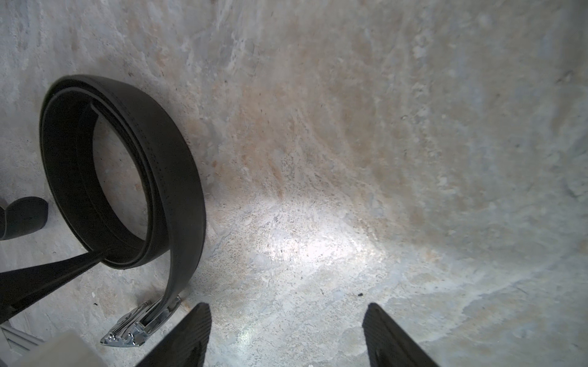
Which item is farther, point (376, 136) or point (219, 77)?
point (219, 77)

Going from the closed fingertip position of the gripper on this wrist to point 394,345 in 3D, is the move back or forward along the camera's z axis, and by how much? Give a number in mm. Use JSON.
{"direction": "back", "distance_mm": 27}

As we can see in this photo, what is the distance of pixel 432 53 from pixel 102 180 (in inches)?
11.57

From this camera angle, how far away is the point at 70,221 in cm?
20.3

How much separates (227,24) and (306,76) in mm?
62

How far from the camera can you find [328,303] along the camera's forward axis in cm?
15.3

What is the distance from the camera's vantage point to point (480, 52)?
0.303 feet

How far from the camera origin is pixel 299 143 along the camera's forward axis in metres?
0.13

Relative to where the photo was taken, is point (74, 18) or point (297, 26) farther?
point (74, 18)

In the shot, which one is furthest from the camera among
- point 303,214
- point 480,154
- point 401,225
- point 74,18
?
point 74,18

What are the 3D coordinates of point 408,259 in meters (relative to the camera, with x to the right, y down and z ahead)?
(0.074, 0.038, 0.125)

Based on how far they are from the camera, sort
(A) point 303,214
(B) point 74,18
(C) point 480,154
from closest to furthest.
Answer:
(C) point 480,154
(A) point 303,214
(B) point 74,18

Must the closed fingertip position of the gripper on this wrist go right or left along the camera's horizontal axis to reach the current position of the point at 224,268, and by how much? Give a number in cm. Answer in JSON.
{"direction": "left", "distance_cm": 5.5}

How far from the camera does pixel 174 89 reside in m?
0.16

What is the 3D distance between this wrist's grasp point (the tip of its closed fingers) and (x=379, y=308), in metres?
0.04

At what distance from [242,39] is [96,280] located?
33.4 cm

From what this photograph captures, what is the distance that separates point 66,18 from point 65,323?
429 mm

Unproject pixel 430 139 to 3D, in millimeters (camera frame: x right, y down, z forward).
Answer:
(75, -26, 106)

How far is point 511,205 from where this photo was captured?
0.10m

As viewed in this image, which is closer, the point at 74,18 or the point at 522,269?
the point at 522,269

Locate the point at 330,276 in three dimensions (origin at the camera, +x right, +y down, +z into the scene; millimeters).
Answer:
(32, 56, 147)

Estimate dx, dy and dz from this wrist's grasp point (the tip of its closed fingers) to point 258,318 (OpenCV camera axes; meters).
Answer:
(-0.026, 0.054, 0.089)

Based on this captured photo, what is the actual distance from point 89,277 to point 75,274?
0.14m

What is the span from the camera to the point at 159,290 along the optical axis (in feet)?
0.75

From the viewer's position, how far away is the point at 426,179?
11.2cm

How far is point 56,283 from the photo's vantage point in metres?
0.17

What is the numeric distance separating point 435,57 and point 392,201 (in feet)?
0.23
